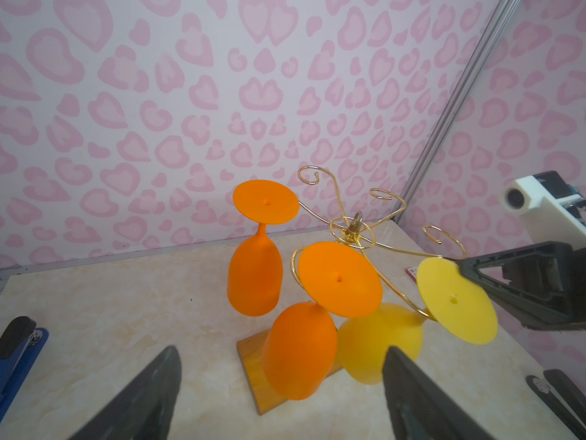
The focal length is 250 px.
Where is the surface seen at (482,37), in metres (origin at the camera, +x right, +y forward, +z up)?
(0.505, 0.683, 0.456)

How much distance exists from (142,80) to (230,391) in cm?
55.4

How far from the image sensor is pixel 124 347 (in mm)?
448

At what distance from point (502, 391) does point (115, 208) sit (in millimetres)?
929

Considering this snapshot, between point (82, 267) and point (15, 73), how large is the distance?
375mm

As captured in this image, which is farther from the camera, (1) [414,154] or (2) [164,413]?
(1) [414,154]

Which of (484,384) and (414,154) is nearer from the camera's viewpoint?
(484,384)

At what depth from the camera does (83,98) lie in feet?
1.378

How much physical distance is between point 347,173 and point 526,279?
1.878ft

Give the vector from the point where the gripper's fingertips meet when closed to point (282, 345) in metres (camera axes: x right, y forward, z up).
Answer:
(-0.008, 0.173, -0.078)

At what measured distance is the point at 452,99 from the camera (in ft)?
2.503

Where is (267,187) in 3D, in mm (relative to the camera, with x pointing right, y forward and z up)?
(-31, 297, 36)

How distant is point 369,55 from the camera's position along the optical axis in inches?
23.43

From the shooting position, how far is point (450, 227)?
84.4 centimetres

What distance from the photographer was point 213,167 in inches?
23.41

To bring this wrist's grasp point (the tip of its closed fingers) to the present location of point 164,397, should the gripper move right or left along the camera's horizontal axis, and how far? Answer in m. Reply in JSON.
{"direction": "left", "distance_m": 0.038}

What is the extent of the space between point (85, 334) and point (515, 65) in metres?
1.131

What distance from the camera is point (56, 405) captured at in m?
0.367

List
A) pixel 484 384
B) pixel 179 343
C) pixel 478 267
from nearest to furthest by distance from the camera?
pixel 478 267
pixel 179 343
pixel 484 384

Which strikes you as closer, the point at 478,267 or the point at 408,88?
the point at 478,267

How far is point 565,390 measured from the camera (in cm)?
51.7

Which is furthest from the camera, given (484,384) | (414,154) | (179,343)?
(414,154)

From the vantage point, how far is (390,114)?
719mm

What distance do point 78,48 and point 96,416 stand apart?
21.24 inches

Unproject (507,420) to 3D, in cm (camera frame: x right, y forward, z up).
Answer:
(41.7, 50.0, -36.4)

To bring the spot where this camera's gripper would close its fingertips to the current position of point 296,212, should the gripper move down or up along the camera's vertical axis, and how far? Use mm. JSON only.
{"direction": "up", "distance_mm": 58}

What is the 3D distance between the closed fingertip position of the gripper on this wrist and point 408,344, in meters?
0.218
